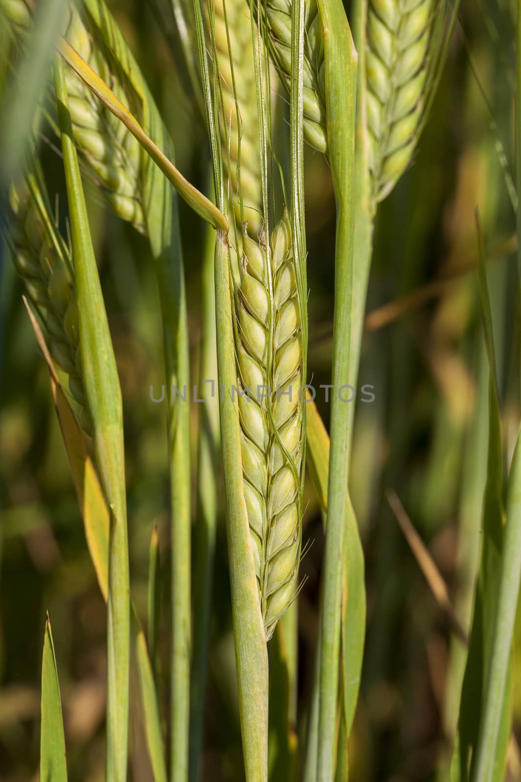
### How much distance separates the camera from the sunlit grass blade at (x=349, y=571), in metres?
0.148 m

